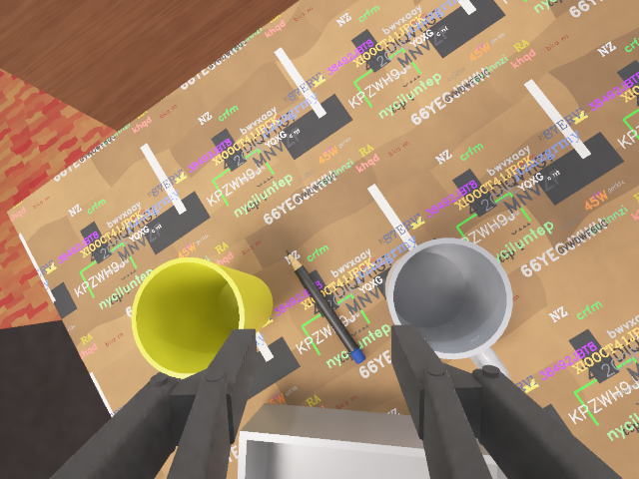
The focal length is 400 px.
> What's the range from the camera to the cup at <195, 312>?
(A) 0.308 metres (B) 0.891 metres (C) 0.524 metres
A
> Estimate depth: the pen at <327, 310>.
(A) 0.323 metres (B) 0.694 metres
A
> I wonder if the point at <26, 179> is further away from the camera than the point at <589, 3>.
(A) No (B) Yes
B
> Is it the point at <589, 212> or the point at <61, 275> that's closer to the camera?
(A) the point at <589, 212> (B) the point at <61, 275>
A
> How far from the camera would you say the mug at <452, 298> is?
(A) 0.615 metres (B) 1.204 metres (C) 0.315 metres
C
